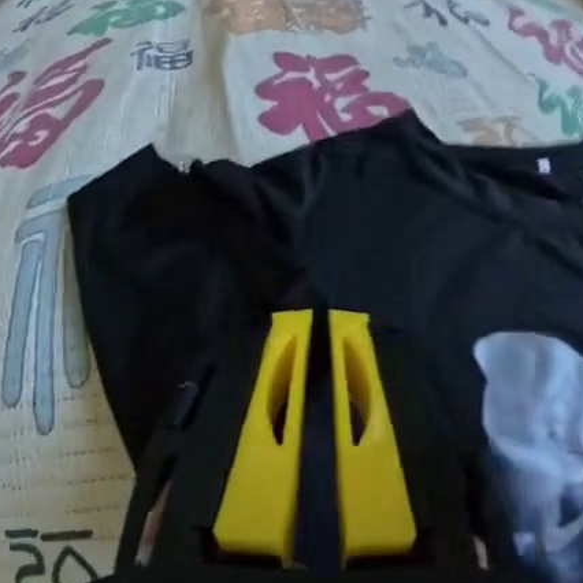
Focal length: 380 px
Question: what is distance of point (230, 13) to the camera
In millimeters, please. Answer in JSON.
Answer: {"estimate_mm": 377}

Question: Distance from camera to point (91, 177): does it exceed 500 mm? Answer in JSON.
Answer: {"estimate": false}

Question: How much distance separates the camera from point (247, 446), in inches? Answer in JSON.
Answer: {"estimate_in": 3.0}

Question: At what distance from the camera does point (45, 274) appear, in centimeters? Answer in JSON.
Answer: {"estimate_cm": 21.2}

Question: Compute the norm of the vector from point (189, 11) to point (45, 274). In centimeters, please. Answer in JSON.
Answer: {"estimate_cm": 37.8}

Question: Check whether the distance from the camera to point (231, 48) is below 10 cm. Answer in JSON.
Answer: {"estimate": false}

